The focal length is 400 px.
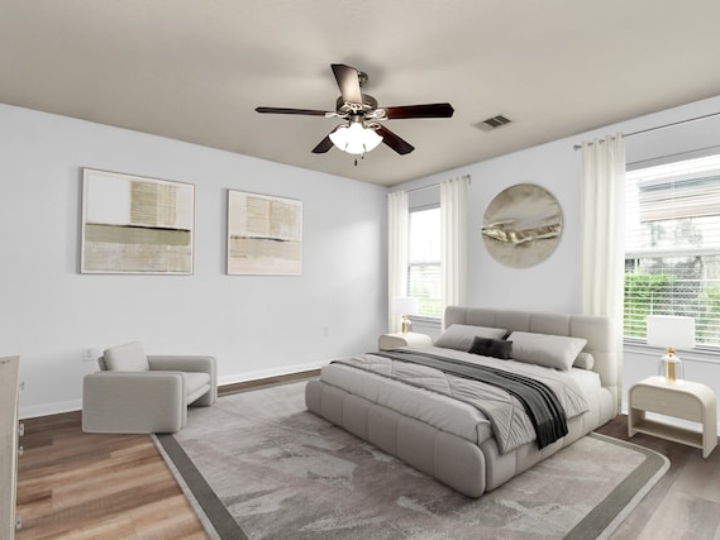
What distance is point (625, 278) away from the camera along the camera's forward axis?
3.84 metres

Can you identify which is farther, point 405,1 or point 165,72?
point 165,72

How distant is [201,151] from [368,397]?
3.42 meters

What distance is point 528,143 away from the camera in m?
4.44

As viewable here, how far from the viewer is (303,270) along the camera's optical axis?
5489 millimetres

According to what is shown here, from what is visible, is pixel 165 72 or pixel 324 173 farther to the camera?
pixel 324 173

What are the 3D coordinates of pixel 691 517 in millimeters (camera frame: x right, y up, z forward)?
(1811, -1354, 2156)

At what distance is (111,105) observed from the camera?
3.55 metres

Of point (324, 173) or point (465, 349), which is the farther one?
point (324, 173)

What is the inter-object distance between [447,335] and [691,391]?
217 cm

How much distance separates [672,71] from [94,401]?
16.8 ft

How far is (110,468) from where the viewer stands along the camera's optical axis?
2683 millimetres

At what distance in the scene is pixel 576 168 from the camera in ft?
13.8

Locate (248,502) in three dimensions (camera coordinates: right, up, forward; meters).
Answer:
(-0.64, -1.33, 2.28)

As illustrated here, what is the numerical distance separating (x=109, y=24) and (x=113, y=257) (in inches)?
92.6

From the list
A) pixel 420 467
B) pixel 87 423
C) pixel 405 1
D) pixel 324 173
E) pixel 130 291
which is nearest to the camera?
pixel 405 1

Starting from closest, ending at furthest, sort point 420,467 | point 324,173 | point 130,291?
1. point 420,467
2. point 130,291
3. point 324,173

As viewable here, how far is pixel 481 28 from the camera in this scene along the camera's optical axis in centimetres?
242

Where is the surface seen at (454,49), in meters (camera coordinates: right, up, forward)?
(0.63, 1.47, 2.65)

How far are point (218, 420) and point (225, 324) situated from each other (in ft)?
4.90

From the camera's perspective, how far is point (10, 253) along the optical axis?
3.56m

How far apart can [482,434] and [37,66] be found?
157 inches

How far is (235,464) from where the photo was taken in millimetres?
2721
